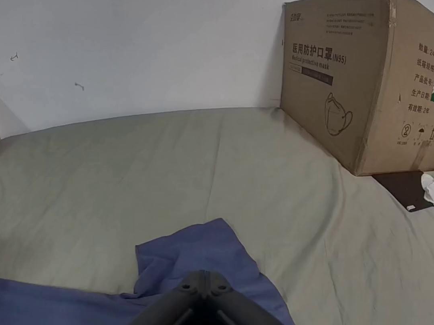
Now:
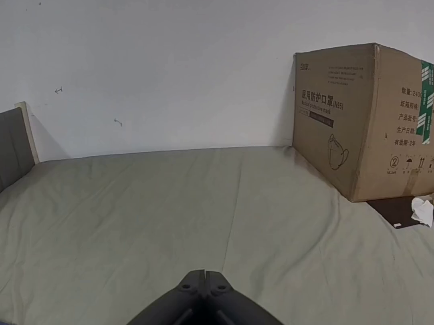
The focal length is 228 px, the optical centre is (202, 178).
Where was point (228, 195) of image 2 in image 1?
[204, 167]
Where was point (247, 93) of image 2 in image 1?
[228, 47]
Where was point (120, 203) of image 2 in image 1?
[73, 182]
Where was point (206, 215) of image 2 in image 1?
[175, 195]
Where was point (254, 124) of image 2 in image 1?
[236, 82]
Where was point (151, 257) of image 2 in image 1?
[99, 258]
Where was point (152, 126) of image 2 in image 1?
[118, 88]
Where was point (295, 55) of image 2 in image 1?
[285, 5]
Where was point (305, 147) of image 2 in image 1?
[295, 108]
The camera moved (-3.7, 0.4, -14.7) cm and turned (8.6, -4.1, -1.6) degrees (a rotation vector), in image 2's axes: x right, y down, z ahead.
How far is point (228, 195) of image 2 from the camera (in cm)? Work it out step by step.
In image 1: (204, 167)
Lens distortion: small
With the camera's turn undone = (204, 167) rotated by (-8.6, 4.1, 1.6) degrees = (220, 202)
Parallax in x = 220 - 228 = -8 px, too small to triangulate
Depth ~ 70.3 cm
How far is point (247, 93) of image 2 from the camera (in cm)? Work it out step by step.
In image 1: (228, 47)
Lens distortion: too large to triangulate
Depth ~ 107.3 cm
